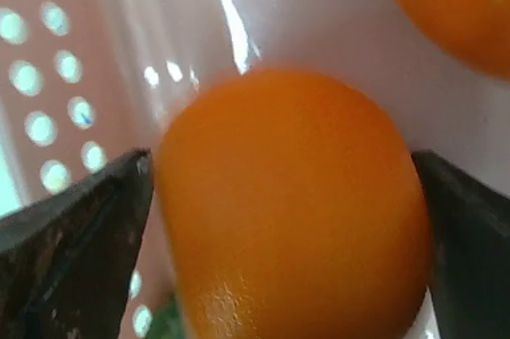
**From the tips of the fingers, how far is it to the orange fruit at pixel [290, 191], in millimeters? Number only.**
40

